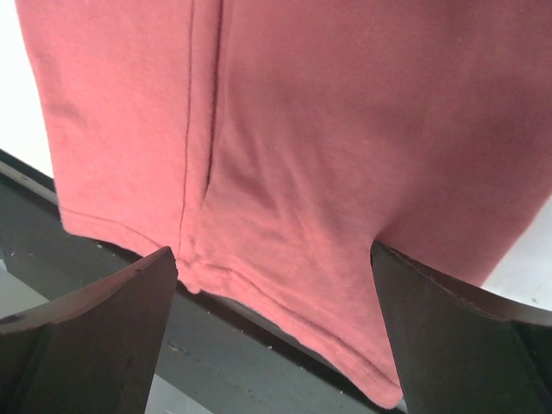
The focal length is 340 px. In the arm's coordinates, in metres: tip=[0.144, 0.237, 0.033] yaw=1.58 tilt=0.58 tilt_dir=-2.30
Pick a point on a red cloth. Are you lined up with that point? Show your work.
Red cloth: pixel (261, 137)
Going straight down, the gripper lands at: (298, 220)
Gap right in the picture ≈ -0.020 m
Gap up in the picture ≈ 0.041 m
Picture right, in the arm's axes = (cos(yaw), sin(yaw)) = (cos(1.58), sin(1.58)) = (-0.009, 1.000)
Picture up, in the arm's axes = (-sin(yaw), cos(yaw)) = (-1.000, -0.009)
Move = gap right * picture right + gap up * picture up = -0.020 * (-0.009, 1.000) + 0.041 * (-1.000, -0.009) = (-0.041, -0.020) m
New position = tip + move = (0.144, 0.237) + (-0.041, -0.020) = (0.103, 0.217) m
Length of the move = sqrt((-0.041)^2 + (-0.020)^2) = 0.046 m
Lined up (within 0.02 m)? 0.046 >= 0.02, so no
